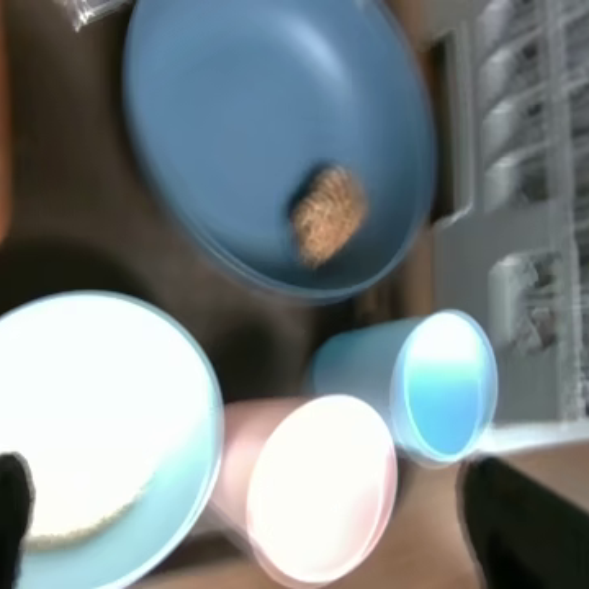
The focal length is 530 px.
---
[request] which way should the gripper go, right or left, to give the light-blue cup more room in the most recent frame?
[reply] left
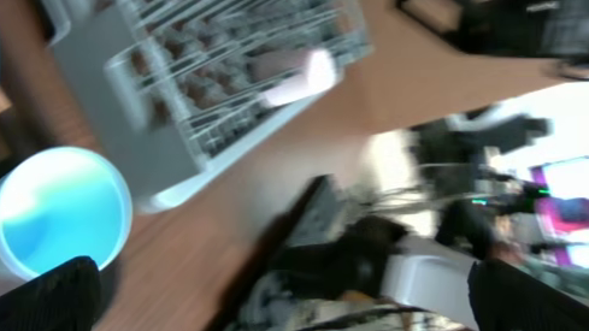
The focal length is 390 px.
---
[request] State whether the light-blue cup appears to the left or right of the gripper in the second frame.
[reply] left
